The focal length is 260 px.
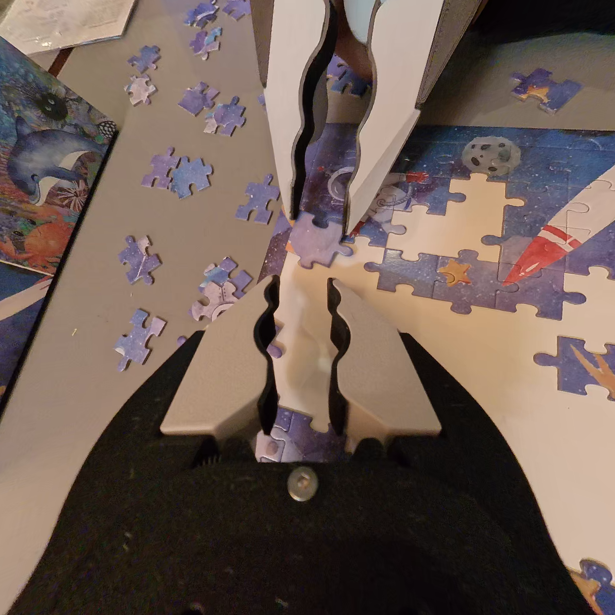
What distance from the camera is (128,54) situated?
0.896 ft

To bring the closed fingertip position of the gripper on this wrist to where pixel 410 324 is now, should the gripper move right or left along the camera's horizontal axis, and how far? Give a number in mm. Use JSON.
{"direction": "right", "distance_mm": 59}

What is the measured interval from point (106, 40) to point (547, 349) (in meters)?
0.50

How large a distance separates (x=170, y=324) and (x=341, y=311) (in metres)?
0.13

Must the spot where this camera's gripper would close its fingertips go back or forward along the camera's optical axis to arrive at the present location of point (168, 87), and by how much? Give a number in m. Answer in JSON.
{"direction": "forward", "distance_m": 0.094}

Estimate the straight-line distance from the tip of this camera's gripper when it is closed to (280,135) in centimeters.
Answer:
7.9

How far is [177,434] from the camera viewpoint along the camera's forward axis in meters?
0.06

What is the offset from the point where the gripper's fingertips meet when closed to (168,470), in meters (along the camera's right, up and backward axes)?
(-0.030, -0.050, 0.097)

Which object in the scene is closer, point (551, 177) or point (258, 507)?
point (258, 507)

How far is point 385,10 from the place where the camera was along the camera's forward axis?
0.336ft

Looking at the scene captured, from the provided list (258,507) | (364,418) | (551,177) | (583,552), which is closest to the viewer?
(258,507)

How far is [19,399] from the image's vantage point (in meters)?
0.18

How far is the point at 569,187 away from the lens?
152 mm

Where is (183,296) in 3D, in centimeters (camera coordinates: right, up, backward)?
(-8.7, 0.8, -18.2)

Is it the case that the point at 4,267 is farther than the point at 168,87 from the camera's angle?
No

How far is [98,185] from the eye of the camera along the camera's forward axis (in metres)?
0.23

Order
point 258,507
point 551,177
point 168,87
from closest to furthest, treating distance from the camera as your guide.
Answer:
point 258,507, point 551,177, point 168,87

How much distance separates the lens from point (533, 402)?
0.13 meters

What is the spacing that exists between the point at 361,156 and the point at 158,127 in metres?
0.21

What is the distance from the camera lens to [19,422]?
178 mm

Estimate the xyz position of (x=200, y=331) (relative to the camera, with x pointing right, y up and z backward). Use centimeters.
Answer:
(-3.9, -0.9, -9.5)

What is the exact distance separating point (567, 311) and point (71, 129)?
0.37m

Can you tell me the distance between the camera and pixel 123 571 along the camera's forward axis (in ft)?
0.13

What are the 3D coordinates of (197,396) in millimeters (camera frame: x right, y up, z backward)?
(-30, -25, -71)

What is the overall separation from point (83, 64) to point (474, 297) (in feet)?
1.48

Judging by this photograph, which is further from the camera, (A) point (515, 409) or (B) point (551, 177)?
(B) point (551, 177)

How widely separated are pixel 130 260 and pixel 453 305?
226 mm
